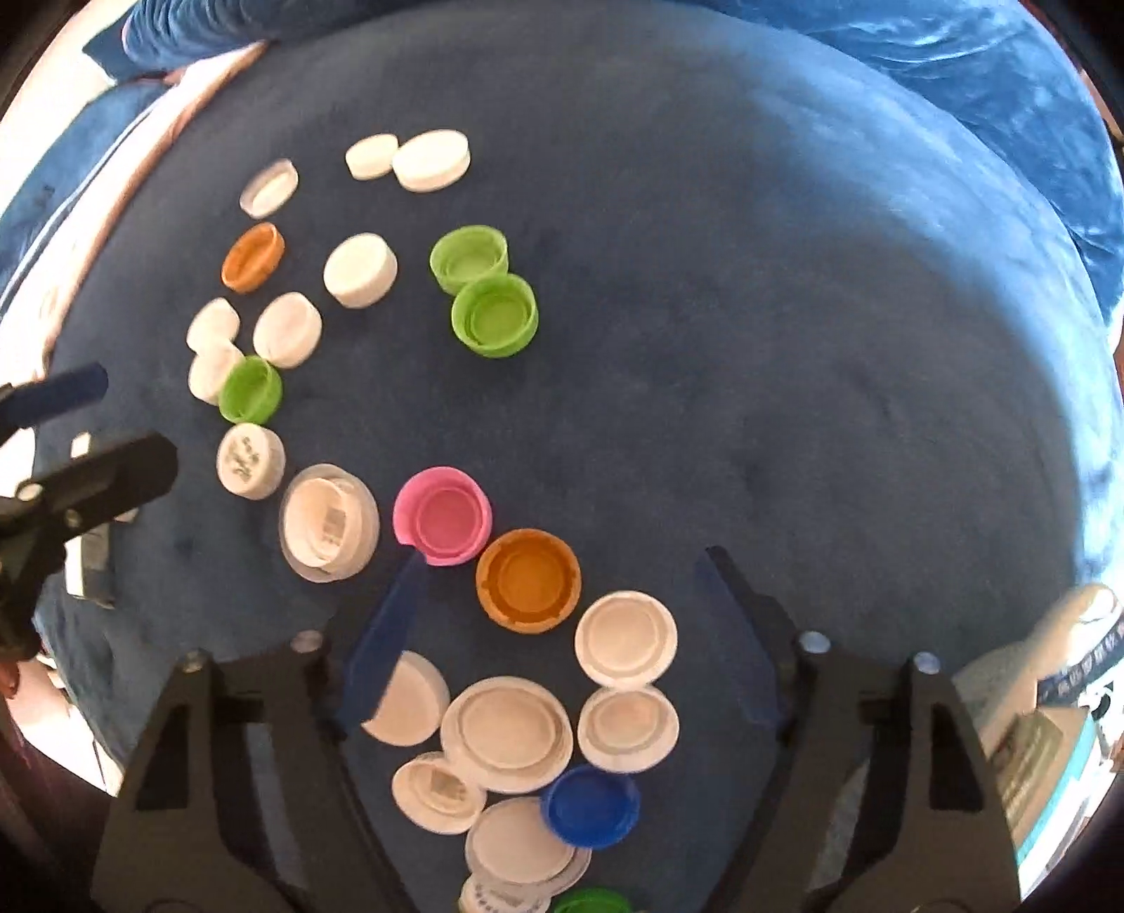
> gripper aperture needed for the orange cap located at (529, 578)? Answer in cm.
Somewhere near 3.1 centimeters.
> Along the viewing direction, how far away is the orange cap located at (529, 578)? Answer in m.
0.123 meters from the camera.
